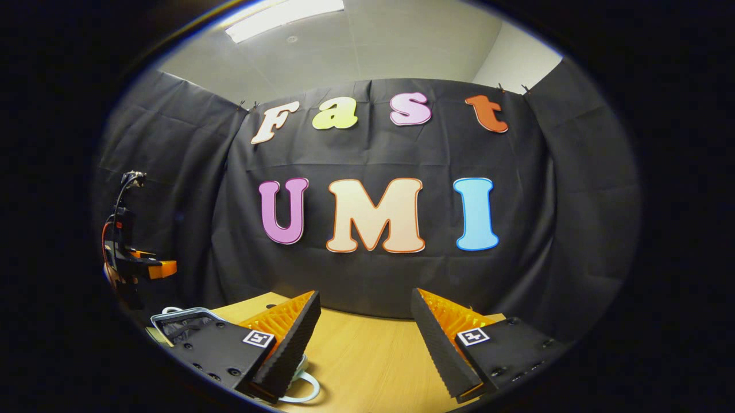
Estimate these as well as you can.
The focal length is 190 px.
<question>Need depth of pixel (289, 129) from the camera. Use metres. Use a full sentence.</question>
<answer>The depth of pixel (289, 129) is 0.860 metres.</answer>
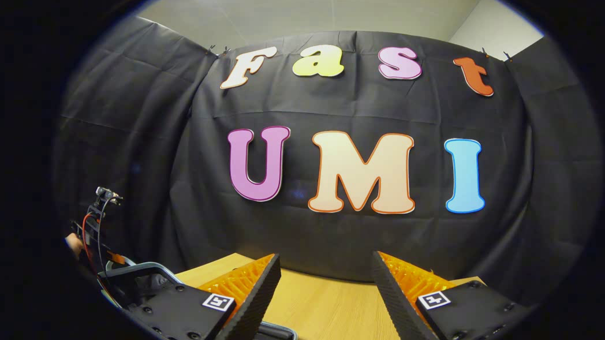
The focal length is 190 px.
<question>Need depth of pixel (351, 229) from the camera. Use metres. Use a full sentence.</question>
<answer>The depth of pixel (351, 229) is 0.612 metres.</answer>
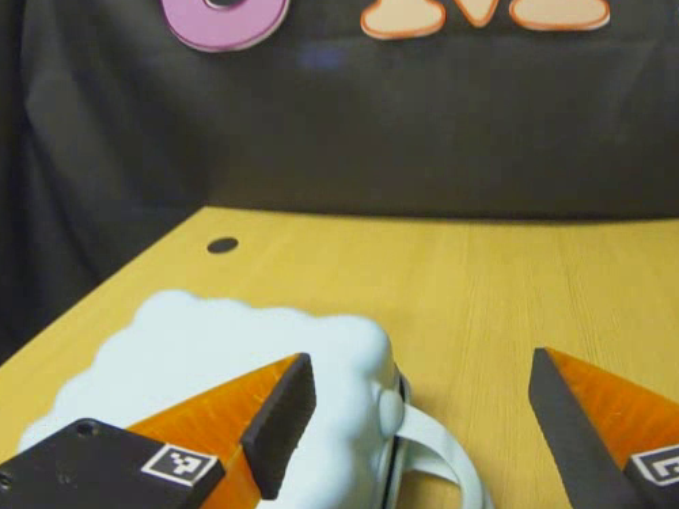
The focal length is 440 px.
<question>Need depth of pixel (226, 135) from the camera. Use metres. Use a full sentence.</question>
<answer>The depth of pixel (226, 135) is 0.669 metres.</answer>
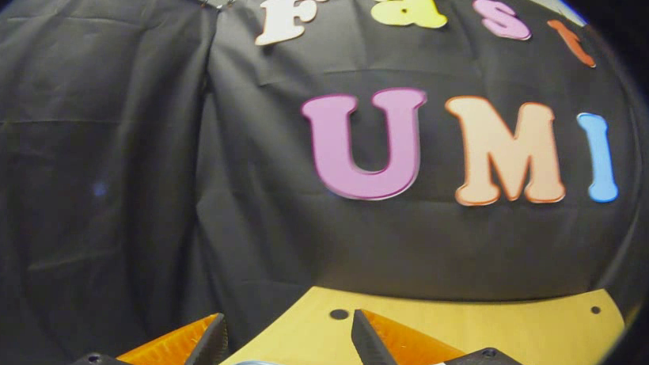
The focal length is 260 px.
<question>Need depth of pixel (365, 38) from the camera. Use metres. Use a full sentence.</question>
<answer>The depth of pixel (365, 38) is 0.582 metres.</answer>
